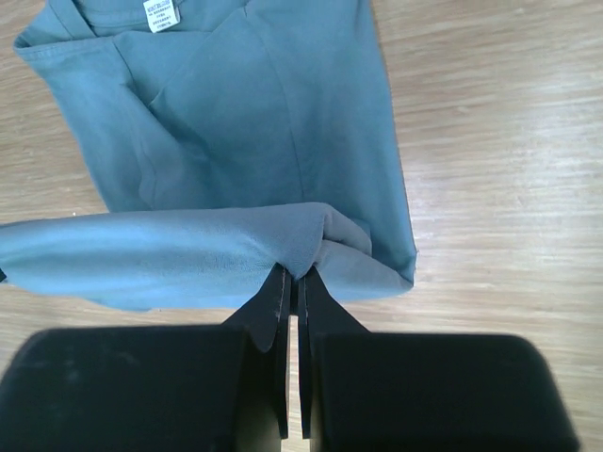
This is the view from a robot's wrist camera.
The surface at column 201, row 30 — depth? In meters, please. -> The camera is separated from the surface at column 201, row 30 by 0.261 meters.
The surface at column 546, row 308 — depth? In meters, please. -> The camera is separated from the surface at column 546, row 308 by 0.265 meters.
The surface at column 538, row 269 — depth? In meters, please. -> The camera is separated from the surface at column 538, row 269 by 0.256 meters.
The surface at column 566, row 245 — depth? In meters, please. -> The camera is separated from the surface at column 566, row 245 by 0.244 meters.
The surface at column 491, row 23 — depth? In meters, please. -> The camera is separated from the surface at column 491, row 23 by 0.210 meters.
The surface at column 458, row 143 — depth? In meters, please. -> The camera is separated from the surface at column 458, row 143 by 0.241 meters.
